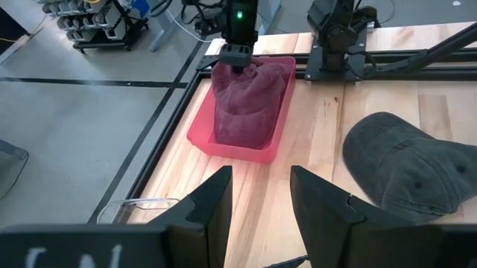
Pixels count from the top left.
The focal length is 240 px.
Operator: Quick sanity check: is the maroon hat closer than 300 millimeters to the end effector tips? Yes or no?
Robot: No.
